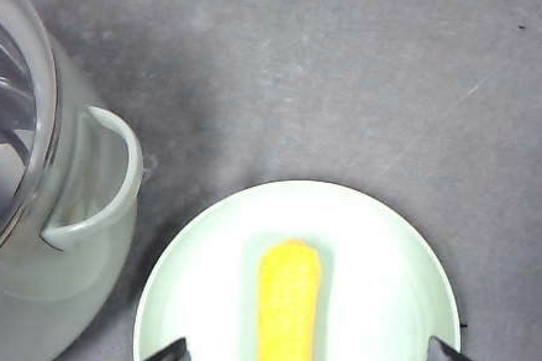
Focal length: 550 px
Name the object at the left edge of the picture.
A light-coloured pot with a handle
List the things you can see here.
A plate, a yellow corn cob, a pot with a handle and a clear lid, a grey surface, and the tips of a gripper.
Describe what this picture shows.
A yellow corn cob lies on a pale round plate between dark gripper tips, with a light-coloured pot to the left on a grey surface.
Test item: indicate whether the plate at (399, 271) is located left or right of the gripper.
right
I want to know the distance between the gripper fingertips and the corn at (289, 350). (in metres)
0.194 m
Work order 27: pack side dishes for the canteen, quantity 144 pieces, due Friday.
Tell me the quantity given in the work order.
144 pieces
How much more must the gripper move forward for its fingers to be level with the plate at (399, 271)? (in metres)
0.222 m
